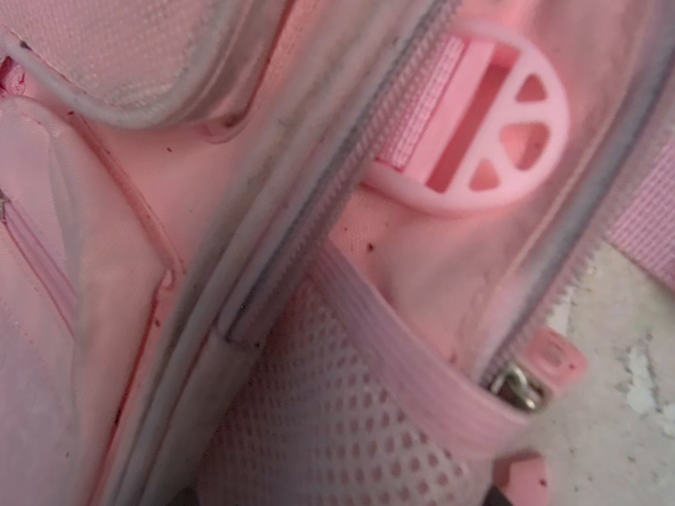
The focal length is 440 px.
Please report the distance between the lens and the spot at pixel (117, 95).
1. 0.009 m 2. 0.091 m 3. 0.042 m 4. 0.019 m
2. 0.091 m
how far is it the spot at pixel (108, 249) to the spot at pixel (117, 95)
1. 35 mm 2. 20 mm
1. 35 mm
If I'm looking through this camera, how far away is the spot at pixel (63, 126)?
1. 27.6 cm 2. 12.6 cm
2. 12.6 cm
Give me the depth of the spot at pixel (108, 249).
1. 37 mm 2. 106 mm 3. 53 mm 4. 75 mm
2. 106 mm
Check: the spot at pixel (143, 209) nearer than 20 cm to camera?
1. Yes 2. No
1. Yes
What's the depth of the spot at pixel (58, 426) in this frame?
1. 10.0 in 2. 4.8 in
2. 4.8 in
